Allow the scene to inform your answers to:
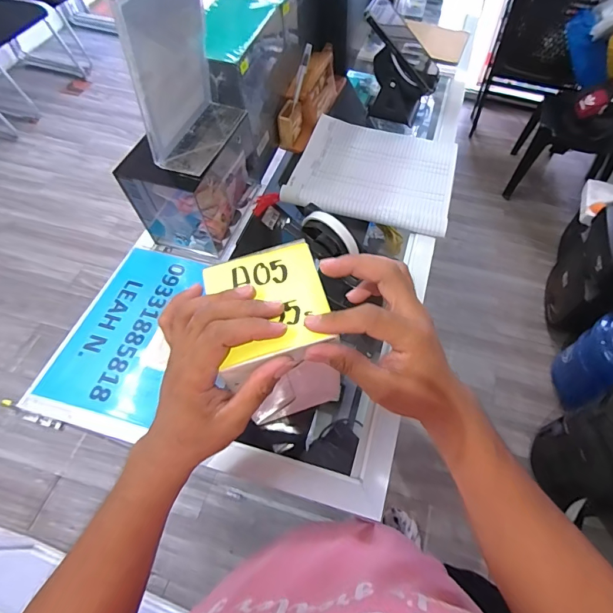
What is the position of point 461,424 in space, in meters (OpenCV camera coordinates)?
(0.129, 0.095, 0.330)

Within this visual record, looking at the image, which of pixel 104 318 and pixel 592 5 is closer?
pixel 104 318

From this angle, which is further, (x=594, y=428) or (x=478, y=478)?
(x=594, y=428)

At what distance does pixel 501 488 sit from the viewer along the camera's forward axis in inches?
12.90

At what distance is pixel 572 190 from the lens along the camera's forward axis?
6.066 ft

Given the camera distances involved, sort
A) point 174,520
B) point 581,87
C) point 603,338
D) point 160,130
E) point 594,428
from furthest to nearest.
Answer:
1. point 581,87
2. point 174,520
3. point 603,338
4. point 594,428
5. point 160,130

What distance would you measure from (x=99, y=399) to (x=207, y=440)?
221mm

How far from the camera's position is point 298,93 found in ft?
1.980

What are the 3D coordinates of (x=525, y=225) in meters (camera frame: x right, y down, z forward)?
(1.047, -0.389, 1.761)

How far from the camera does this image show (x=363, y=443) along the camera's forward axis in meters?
0.443

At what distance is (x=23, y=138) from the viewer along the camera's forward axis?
7.167 ft

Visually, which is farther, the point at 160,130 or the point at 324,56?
the point at 324,56

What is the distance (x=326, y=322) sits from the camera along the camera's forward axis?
0.995 feet

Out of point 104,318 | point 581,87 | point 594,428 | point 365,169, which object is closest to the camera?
point 104,318

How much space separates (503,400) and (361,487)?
4.055 feet

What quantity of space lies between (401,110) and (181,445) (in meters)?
0.609

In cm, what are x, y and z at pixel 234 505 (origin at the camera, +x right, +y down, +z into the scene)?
(-21.6, 61.8, 137.9)

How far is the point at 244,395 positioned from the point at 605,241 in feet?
4.582

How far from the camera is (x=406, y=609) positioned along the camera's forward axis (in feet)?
0.855

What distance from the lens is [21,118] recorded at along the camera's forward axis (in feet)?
7.314

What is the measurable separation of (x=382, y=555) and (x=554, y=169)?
2.216 metres

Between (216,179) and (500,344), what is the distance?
137.1 centimetres

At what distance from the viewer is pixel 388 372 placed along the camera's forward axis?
309 millimetres
